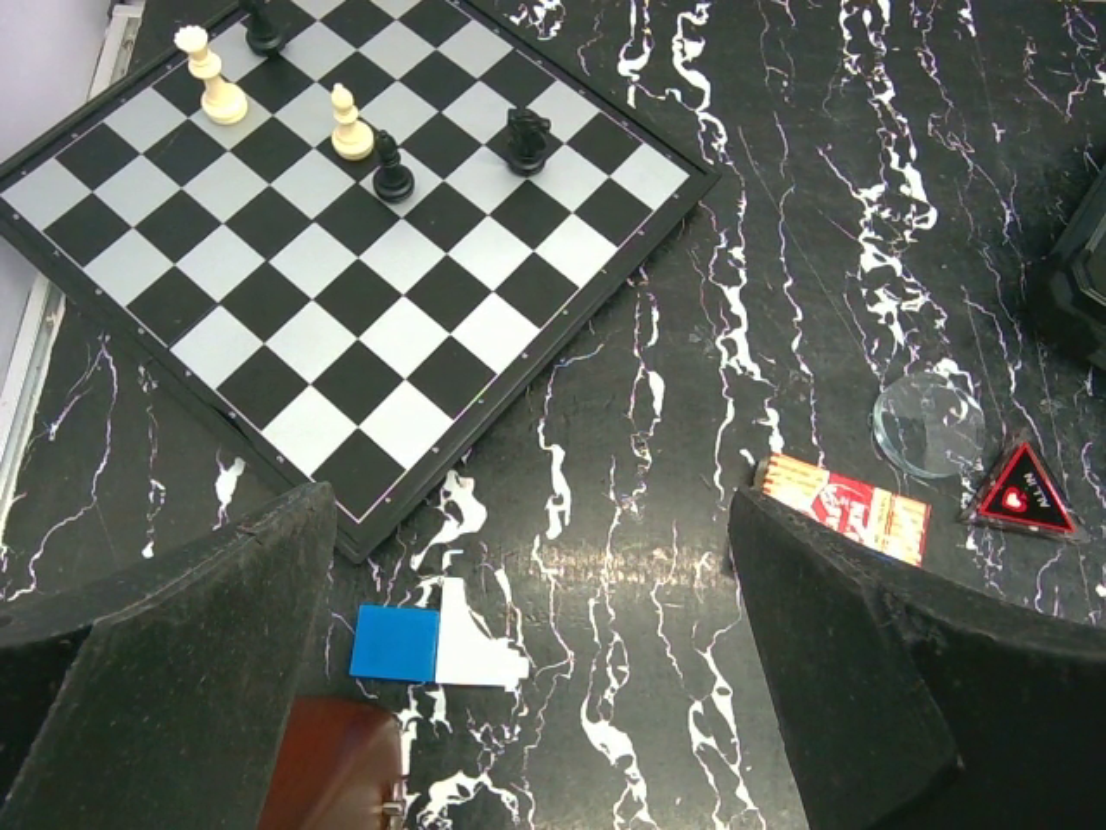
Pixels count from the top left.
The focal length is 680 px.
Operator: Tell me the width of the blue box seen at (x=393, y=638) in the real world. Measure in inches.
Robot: 1.5
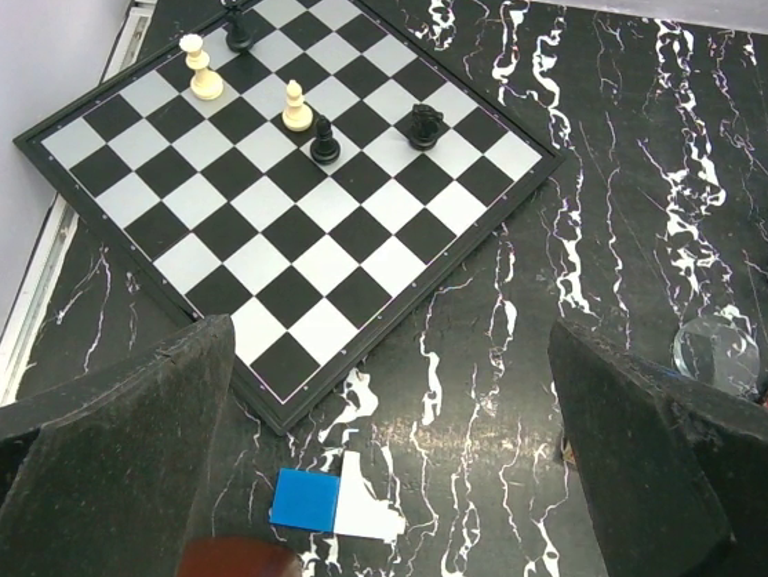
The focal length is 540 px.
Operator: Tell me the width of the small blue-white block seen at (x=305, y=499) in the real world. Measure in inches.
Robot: 1.5
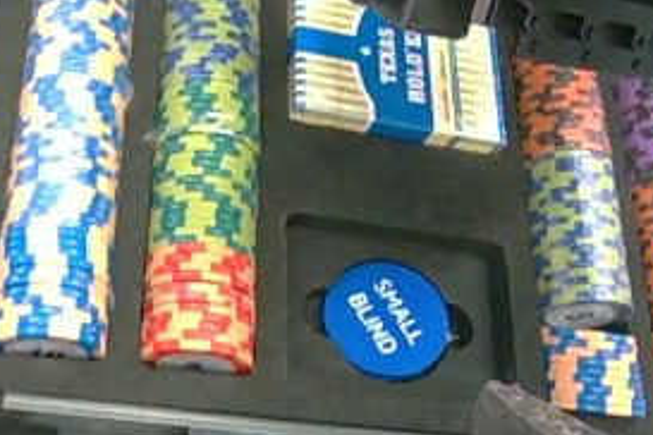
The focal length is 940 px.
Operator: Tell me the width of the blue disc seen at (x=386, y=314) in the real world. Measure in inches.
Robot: 1.9
